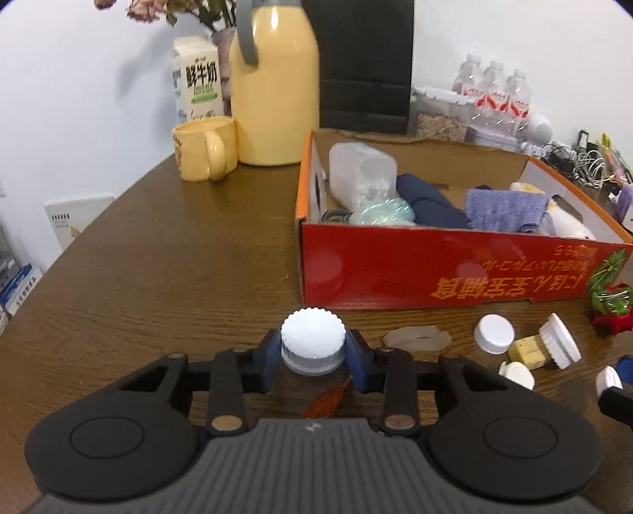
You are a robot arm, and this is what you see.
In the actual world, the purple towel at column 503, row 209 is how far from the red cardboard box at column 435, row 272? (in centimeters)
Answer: 11.9 cm.
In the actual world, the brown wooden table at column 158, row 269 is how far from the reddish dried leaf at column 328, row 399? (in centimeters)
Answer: 18.8 cm.
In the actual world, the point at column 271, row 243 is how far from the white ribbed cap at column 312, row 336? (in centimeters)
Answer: 14.0 cm.
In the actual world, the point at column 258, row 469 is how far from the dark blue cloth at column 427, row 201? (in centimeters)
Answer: 23.3 cm.
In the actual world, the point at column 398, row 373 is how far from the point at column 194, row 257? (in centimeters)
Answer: 21.6 cm.
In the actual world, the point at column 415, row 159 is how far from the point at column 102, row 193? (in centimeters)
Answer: 90.3 cm.
